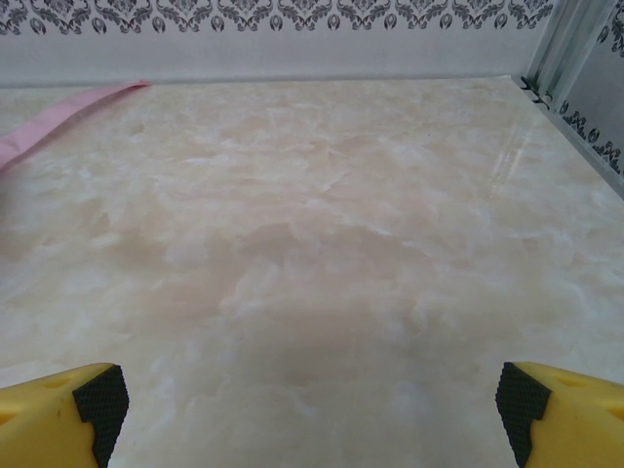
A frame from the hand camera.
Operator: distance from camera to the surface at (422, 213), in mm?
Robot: about 263 millimetres
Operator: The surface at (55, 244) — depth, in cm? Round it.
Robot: about 24 centimetres
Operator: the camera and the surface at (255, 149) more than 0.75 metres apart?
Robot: no
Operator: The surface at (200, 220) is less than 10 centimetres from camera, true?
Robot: no
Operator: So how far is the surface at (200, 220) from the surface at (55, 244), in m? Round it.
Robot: about 0.09 metres
